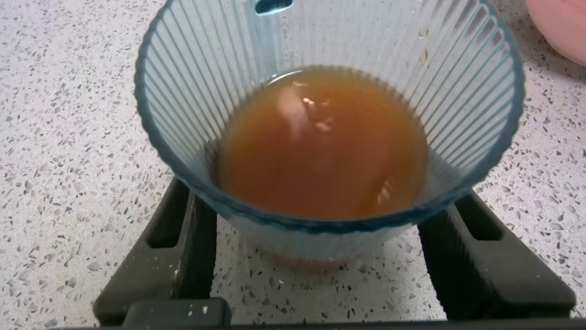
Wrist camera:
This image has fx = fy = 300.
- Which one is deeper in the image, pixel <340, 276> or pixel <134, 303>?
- pixel <340, 276>
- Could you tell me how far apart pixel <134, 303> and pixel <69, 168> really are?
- 15.6 centimetres
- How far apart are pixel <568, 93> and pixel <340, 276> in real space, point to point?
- 19.0 centimetres
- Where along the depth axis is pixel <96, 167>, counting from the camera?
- 17.8 centimetres
